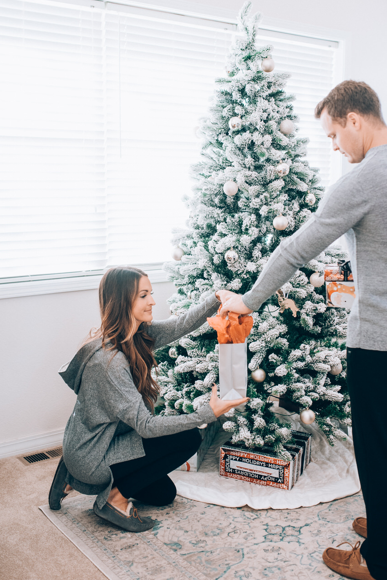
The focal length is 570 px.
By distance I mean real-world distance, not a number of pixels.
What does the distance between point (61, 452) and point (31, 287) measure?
875 mm

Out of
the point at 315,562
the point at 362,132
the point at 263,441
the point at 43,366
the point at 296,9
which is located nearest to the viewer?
the point at 362,132

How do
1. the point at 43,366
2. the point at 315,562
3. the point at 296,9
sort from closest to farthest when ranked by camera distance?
1. the point at 315,562
2. the point at 43,366
3. the point at 296,9

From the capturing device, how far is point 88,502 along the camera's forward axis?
2411 mm

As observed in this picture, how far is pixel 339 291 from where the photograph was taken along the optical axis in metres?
2.20

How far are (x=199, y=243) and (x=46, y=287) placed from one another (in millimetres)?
866

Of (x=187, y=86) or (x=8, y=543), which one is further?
(x=187, y=86)

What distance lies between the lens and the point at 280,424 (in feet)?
8.27

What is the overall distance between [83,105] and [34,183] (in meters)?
0.49

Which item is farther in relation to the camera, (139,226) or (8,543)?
(139,226)

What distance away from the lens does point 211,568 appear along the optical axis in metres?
1.94

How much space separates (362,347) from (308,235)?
1.19 feet

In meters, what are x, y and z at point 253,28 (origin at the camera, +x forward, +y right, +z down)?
(2.51, 0.27, -1.17)

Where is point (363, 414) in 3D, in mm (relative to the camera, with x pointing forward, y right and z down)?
(1677, 503, 368)

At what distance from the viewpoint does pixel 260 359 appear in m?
2.43

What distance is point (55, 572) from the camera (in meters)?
1.95

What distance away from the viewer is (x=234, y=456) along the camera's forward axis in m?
2.55

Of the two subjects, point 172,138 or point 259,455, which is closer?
point 259,455

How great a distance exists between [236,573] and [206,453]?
3.13 ft

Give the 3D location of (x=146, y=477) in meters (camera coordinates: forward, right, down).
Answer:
(2.23, -0.18, 0.73)

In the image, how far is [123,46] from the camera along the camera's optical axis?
304 centimetres

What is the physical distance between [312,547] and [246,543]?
24 cm

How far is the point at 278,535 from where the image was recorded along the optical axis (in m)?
2.14
